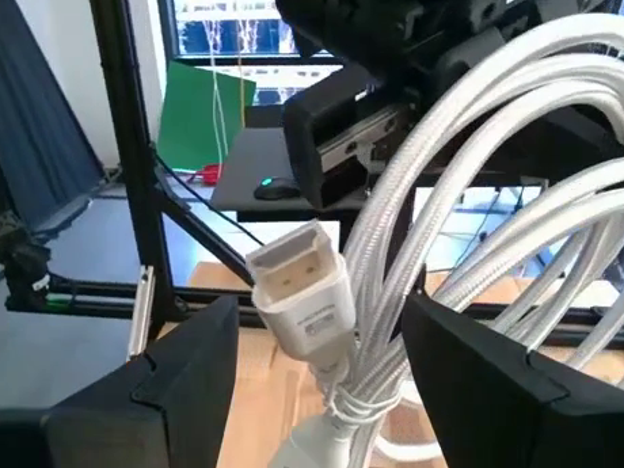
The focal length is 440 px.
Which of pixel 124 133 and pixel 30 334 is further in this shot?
pixel 30 334

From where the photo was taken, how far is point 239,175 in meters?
1.11

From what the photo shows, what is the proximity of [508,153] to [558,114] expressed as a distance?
0.02 meters

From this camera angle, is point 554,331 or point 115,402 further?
point 554,331

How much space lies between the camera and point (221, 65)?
3.49 metres

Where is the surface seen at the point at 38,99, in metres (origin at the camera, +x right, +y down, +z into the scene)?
(-1.785, -0.877, 2.755)

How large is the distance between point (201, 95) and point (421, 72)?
3.24 m

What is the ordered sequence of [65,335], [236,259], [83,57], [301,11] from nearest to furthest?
[301,11] → [236,259] → [65,335] → [83,57]

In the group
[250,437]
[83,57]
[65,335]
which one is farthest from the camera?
[83,57]

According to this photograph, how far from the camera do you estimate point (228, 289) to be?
0.77 metres

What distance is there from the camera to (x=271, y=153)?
4.091ft

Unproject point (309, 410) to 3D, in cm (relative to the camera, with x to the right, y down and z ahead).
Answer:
(-0.3, 22.8, 56.8)

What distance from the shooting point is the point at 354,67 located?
17.0 cm

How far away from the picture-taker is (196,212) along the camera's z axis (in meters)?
0.64

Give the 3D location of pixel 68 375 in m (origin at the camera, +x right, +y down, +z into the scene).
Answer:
(-0.982, 0.569, 1.704)

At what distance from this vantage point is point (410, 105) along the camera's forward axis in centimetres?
18.5

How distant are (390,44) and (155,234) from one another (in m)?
0.52

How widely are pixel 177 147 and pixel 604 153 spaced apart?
11.313 feet

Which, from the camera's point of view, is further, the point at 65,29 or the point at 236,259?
the point at 65,29

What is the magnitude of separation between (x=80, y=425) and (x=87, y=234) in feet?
10.07

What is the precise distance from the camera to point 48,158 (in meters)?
2.83

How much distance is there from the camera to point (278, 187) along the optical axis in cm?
101.0

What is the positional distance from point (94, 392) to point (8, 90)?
3.15 meters
